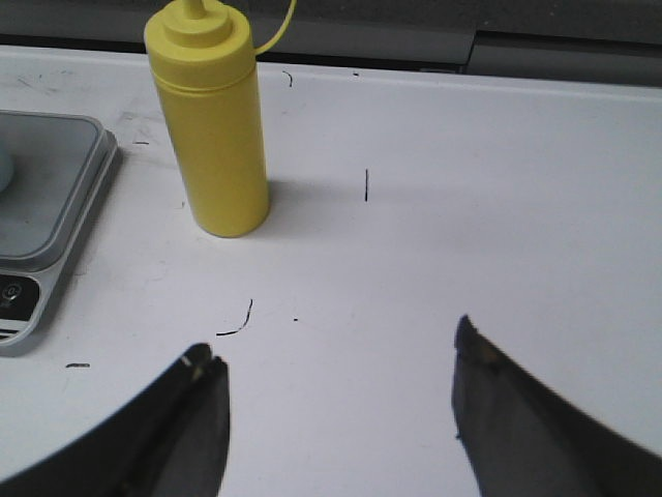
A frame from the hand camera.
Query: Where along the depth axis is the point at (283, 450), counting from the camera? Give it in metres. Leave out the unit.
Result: 0.315
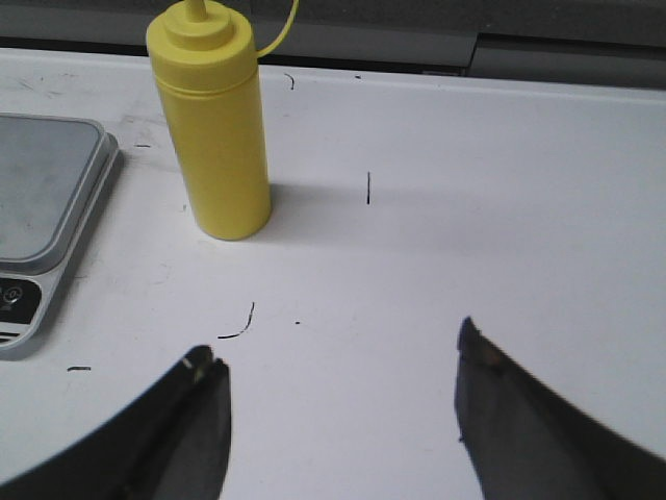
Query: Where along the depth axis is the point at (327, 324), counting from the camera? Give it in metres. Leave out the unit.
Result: 0.369
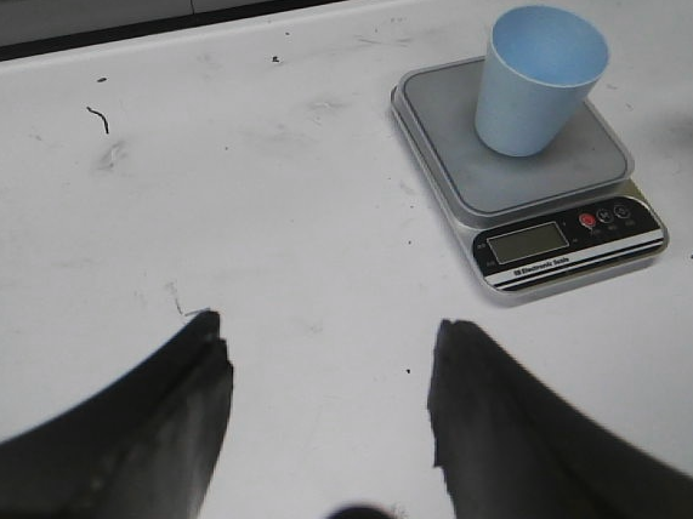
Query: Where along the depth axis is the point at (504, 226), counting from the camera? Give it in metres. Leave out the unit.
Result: 0.418
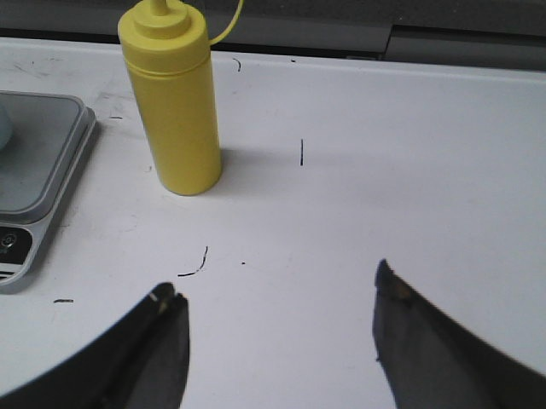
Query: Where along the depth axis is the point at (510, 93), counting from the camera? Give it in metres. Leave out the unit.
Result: 0.517
